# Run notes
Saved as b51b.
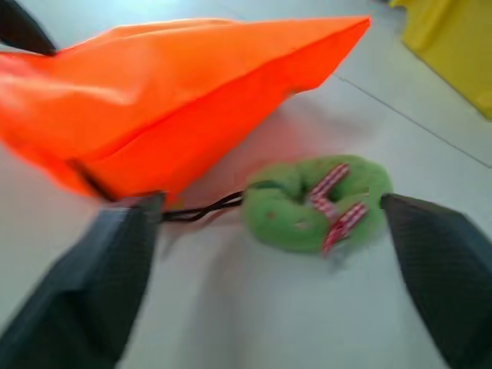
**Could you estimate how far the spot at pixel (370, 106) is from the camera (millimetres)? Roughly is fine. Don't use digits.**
two hundred seventeen millimetres

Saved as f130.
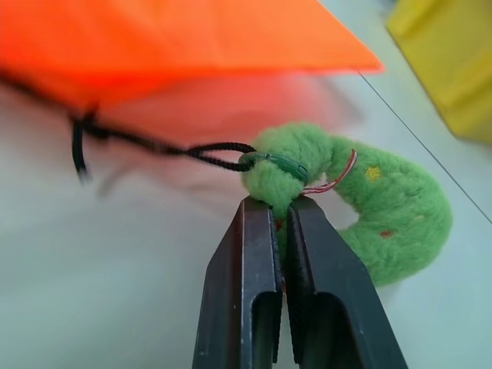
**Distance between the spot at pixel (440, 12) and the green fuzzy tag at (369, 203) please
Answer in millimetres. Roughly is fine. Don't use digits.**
two hundred twenty-six millimetres

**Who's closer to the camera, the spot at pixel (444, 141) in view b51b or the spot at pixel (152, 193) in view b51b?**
the spot at pixel (152, 193) in view b51b

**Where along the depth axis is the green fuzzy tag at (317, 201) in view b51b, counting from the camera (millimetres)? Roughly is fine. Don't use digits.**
one hundred thirty-seven millimetres

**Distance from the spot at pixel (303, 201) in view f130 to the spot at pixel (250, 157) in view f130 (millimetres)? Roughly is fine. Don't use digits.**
nineteen millimetres

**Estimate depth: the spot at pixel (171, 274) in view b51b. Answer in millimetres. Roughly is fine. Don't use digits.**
one hundred twenty-one millimetres

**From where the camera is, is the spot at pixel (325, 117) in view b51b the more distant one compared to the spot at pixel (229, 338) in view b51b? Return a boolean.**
true

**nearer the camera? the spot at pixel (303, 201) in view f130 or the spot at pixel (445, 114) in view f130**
the spot at pixel (303, 201) in view f130

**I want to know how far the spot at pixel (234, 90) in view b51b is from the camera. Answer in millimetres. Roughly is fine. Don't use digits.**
one hundred thirty millimetres

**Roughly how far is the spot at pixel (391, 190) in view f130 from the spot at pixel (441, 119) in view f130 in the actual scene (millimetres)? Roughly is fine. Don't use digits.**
one hundred eighty-three millimetres

